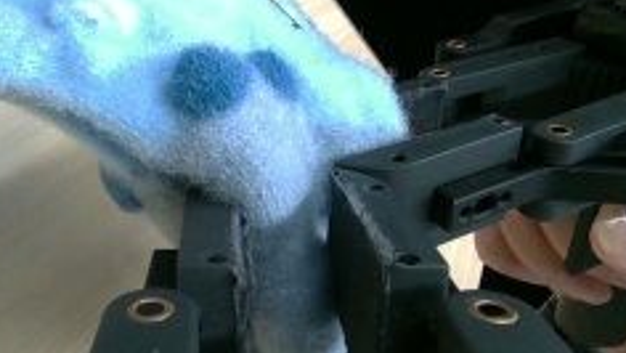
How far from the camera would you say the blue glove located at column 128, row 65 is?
8.9 cm.
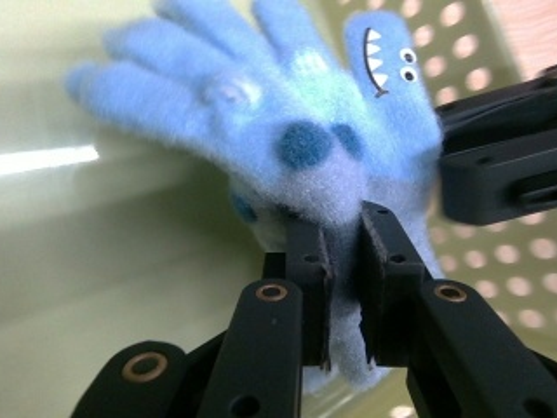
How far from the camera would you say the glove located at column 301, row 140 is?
8.4 cm.
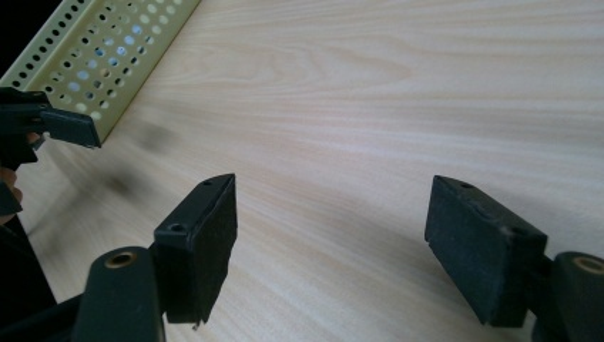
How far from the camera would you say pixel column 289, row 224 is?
16.4 cm.
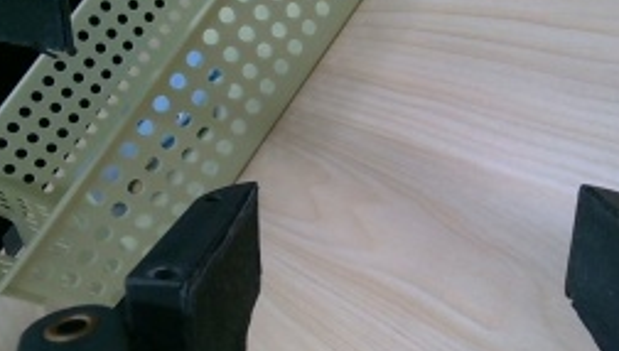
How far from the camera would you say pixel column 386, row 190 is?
25.8 cm.
